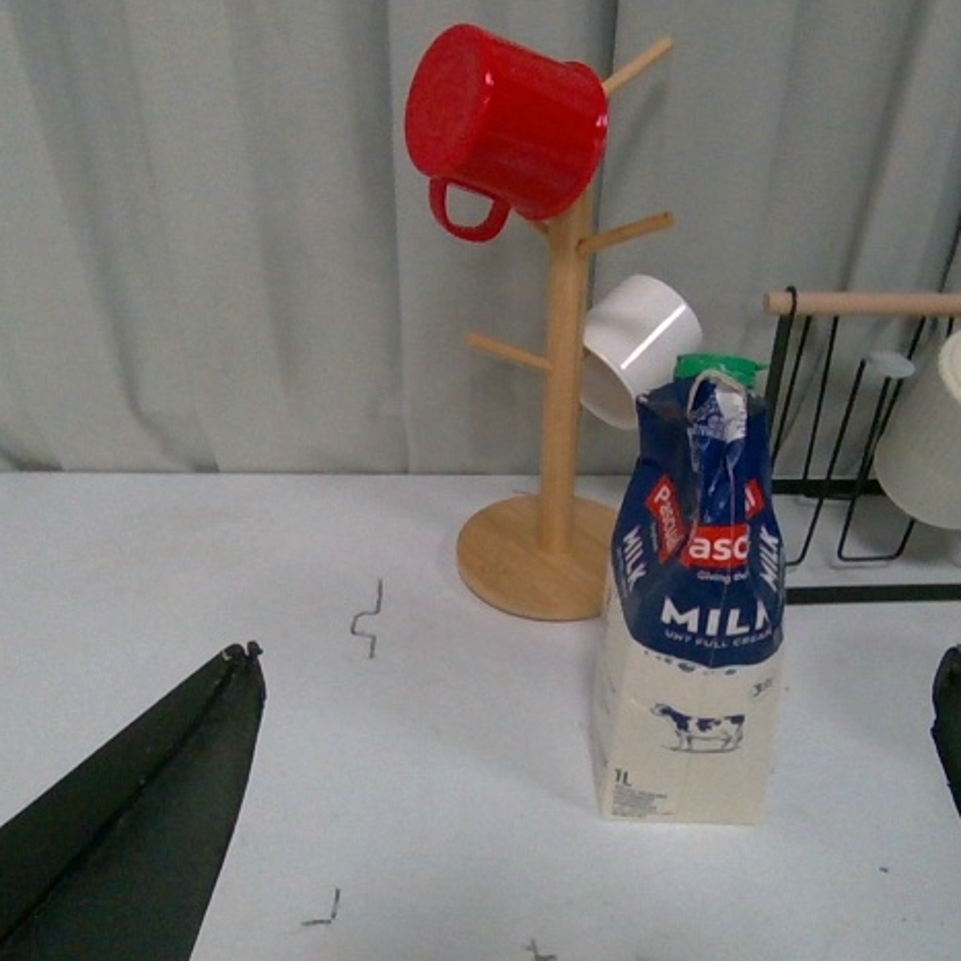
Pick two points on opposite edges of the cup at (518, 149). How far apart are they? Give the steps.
True size ≈ 9.0 cm
Edge pixels: (406, 109), (592, 176)
Apparent size = √((592 - 406)² + (176 - 109)²) = 198 px
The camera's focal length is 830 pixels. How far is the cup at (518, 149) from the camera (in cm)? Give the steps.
Depth = focal length × true size / apparent size = 830 × 9.0 / 198 = 37.7 cm
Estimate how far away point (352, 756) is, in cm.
40.4
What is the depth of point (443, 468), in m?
0.62
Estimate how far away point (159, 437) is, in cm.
59.8
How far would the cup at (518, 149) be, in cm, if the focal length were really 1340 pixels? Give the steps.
Depth = focal length × true size / apparent size = 1340 × 9.0 / 198 = 60.9 cm
